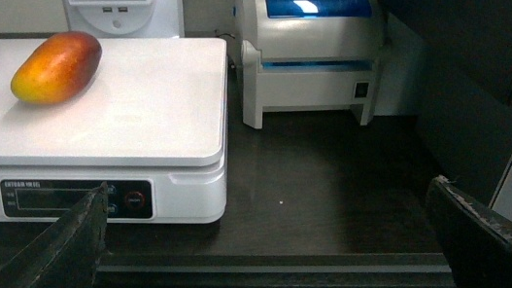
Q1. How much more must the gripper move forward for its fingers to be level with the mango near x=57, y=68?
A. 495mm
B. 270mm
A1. B

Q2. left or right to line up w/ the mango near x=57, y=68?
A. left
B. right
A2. A

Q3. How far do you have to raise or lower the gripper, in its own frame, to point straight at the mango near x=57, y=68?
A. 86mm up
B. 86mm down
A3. B

